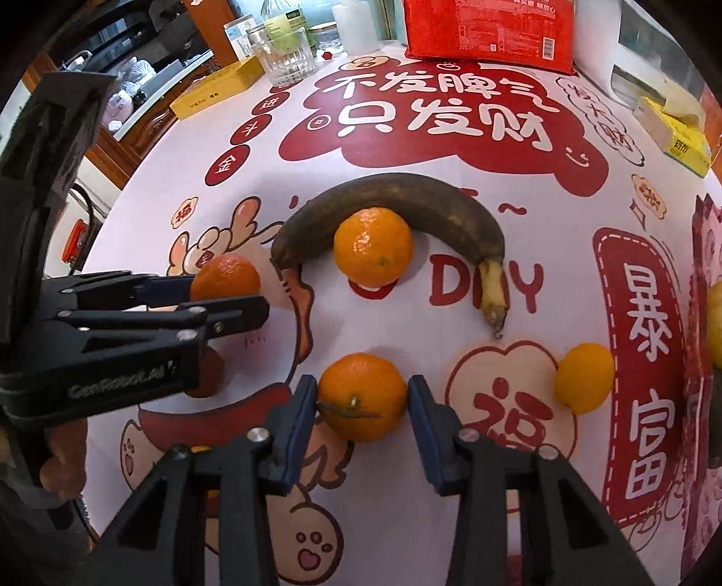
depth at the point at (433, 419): 0.083 m
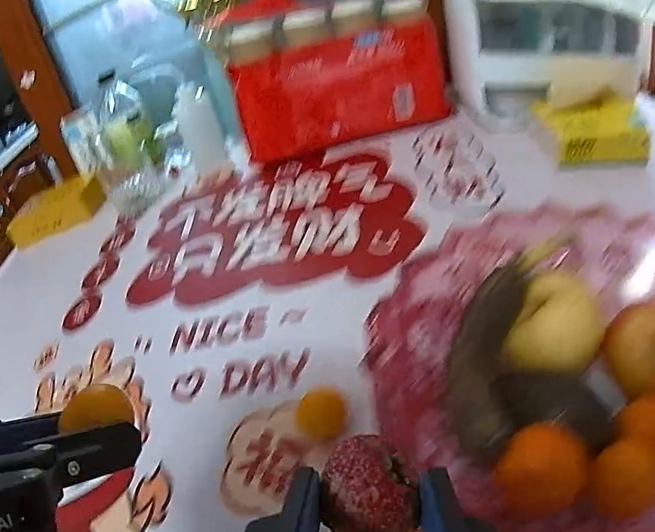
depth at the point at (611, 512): 0.173 m
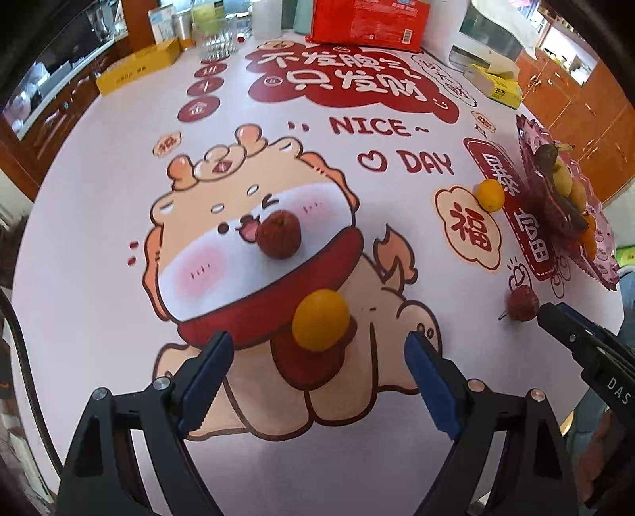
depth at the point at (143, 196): 0.177 m
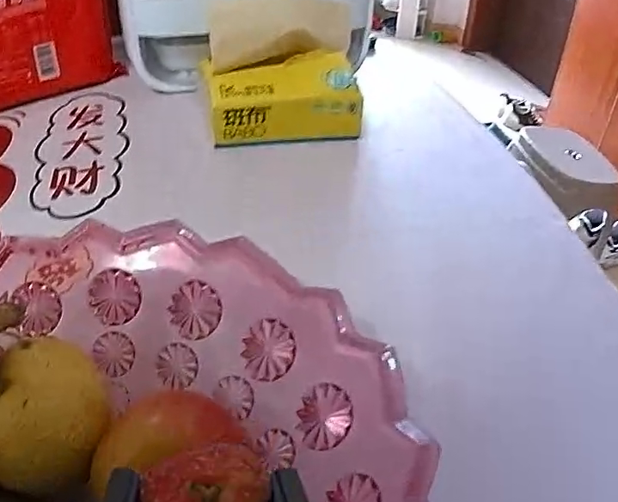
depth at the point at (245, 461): 0.105 m
